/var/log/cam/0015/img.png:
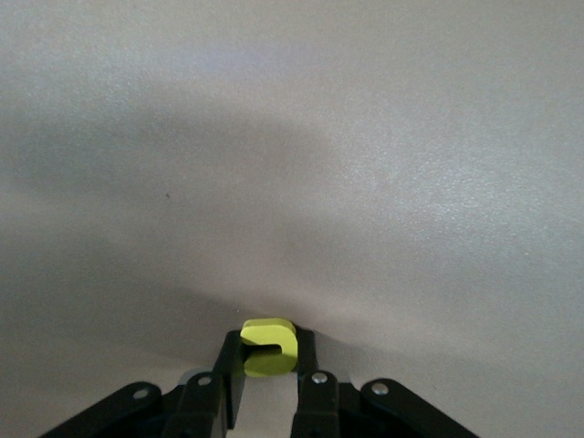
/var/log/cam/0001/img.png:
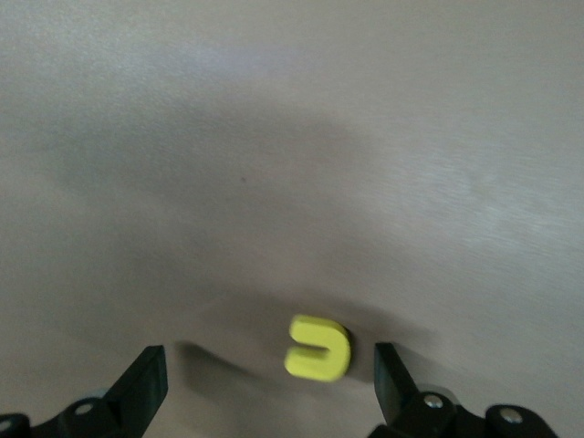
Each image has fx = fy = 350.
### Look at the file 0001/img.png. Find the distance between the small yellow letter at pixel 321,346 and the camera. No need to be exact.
15 centimetres

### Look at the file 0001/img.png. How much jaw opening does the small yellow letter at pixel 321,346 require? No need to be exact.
2 centimetres

